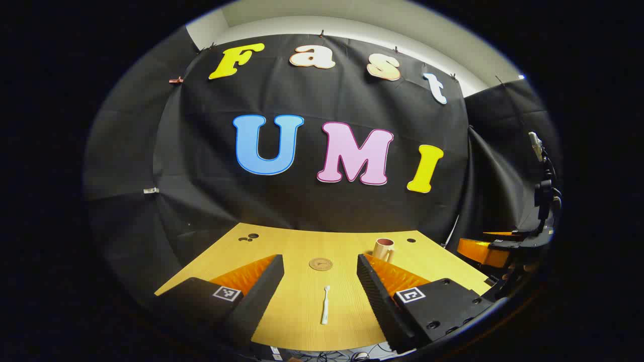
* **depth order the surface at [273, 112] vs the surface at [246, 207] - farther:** the surface at [246, 207]
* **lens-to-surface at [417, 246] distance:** 0.669 metres
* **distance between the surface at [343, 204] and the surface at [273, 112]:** 0.618 metres
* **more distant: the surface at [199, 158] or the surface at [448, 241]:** the surface at [448, 241]
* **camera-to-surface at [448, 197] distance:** 0.823 metres
